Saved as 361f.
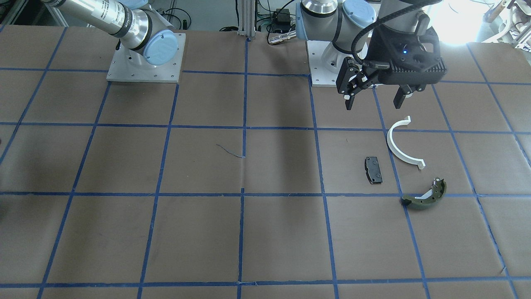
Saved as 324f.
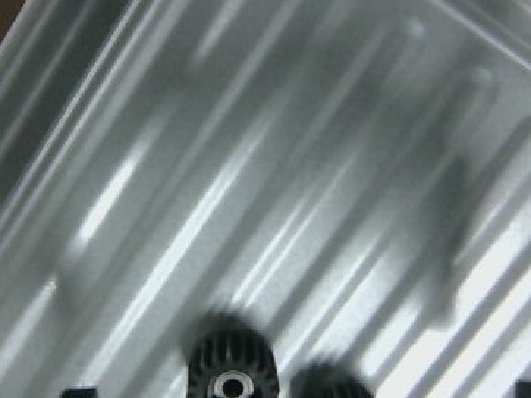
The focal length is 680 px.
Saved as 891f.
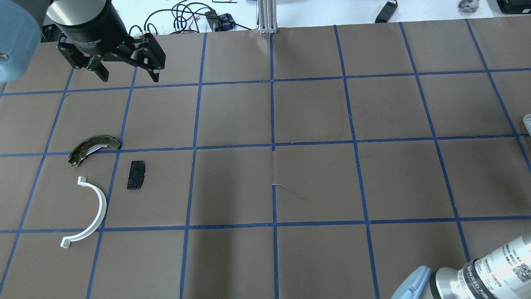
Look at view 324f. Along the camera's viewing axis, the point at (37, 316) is 16.5 cm out.
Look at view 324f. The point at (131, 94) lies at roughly 15.1 cm from the camera.
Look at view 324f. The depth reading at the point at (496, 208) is 16.3 cm.
